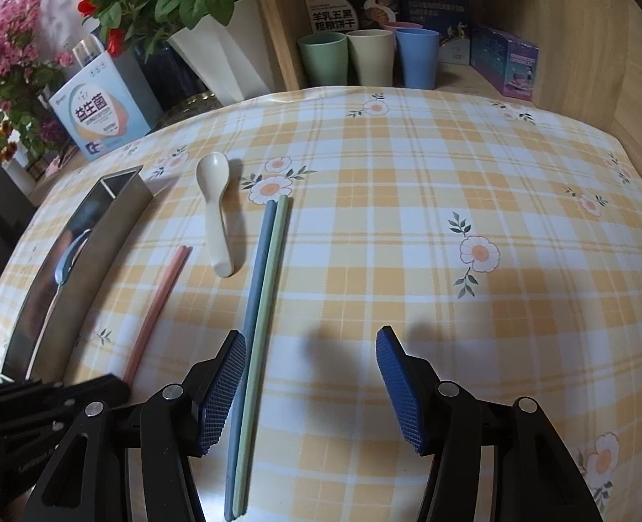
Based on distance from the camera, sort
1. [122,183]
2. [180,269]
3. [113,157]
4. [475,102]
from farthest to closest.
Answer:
1. [113,157]
2. [475,102]
3. [122,183]
4. [180,269]

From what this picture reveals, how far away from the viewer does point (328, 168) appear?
0.809ft

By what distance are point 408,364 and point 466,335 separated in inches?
2.86

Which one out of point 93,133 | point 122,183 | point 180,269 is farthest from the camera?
point 93,133

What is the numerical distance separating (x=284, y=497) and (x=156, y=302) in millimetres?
163

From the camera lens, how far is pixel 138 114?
0.455 m

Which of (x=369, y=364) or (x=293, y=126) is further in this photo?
(x=293, y=126)

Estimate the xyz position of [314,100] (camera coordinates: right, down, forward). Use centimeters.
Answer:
(-0.7, -20.7, 32.4)

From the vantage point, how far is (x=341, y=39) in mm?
319

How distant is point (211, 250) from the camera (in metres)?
0.191

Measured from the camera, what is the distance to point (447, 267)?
0.170 m

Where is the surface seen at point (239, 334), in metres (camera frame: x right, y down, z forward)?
(-0.034, 0.031, 0.112)

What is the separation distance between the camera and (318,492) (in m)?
0.106

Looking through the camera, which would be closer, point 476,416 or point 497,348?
point 476,416

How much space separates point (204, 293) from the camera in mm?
188

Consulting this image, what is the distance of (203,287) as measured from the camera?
0.628 ft

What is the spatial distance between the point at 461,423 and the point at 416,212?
0.164m

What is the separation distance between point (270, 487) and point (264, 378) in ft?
0.208

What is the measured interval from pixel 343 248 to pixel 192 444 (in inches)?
6.03

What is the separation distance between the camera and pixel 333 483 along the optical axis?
10.9 centimetres

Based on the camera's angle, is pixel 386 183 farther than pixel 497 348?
Yes

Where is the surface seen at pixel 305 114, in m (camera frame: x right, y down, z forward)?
(-0.017, -0.179, 0.314)
